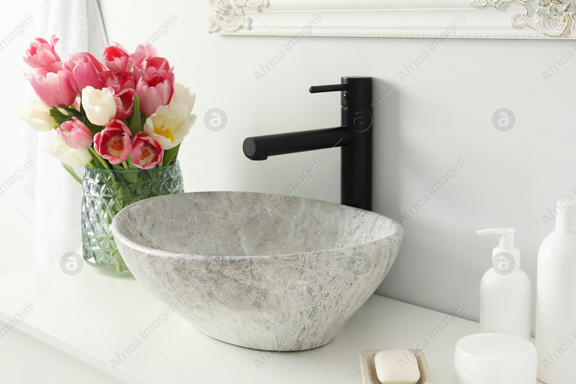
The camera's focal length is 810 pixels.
camera depth of the white pump soap dispenser at (505, 290):
0.98m.
the bouquet of tulips at (108, 106) to the white pump soap dispenser at (505, 290) dist:
0.63m.
nearer of the stone vessel sink at (257, 263) and the faceted glass vase at (113, 200):
The stone vessel sink.
the point at (86, 43) depth estimate:
1.61m.
the bouquet of tulips at (108, 106)/the pump dispenser nozzle at (503, 236) closer to camera:
The pump dispenser nozzle.
